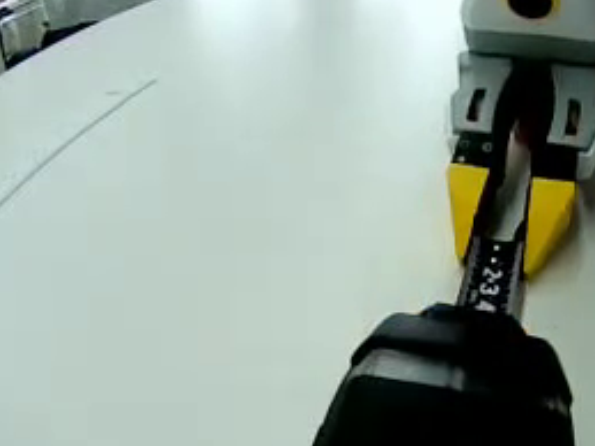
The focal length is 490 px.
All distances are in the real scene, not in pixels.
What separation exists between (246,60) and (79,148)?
0.21m

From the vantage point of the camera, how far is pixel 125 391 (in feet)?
0.59

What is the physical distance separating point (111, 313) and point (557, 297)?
0.21m

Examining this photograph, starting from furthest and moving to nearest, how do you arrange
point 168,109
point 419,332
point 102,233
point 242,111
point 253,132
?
point 168,109 > point 242,111 > point 253,132 > point 102,233 > point 419,332

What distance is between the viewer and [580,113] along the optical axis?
214 millimetres

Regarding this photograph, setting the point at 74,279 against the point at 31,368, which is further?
the point at 74,279

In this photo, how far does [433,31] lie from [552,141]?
1.429 ft

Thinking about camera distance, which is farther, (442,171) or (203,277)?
(442,171)

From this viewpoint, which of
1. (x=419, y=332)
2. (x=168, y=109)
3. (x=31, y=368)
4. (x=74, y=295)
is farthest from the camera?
(x=168, y=109)

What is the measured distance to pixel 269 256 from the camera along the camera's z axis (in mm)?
234

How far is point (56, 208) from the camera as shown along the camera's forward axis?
316 millimetres

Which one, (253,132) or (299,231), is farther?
(253,132)

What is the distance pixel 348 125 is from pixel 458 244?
16.6 centimetres

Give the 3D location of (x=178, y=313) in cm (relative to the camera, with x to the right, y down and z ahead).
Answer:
(-5.4, 3.8, 21.1)

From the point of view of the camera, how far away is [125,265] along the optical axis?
0.808 feet

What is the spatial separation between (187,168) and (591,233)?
25.2 centimetres

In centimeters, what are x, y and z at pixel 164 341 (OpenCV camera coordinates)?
(-5.9, 4.7, 19.9)

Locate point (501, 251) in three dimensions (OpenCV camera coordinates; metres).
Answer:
(0.090, 0.011, 0.201)

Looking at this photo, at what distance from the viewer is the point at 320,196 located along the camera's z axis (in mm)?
272

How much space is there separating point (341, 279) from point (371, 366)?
0.471ft

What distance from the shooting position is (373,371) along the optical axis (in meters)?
0.07

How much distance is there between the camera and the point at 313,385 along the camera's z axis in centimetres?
17.0

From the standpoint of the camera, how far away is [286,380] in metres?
0.17
